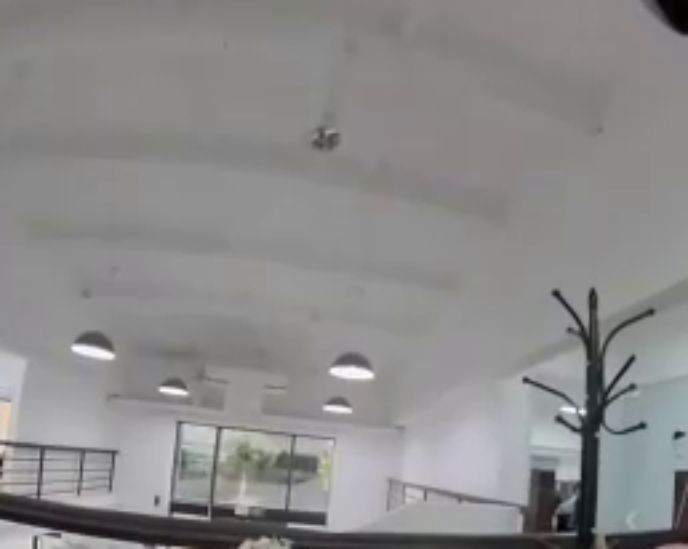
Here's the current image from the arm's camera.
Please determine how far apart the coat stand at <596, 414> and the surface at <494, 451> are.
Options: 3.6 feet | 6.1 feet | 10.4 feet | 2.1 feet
10.4 feet
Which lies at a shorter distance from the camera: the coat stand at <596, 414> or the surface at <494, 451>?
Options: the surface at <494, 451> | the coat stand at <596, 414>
the coat stand at <596, 414>
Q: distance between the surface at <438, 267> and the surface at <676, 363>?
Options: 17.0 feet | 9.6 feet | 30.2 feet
9.6 feet
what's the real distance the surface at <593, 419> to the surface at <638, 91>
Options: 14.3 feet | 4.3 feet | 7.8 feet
7.8 feet
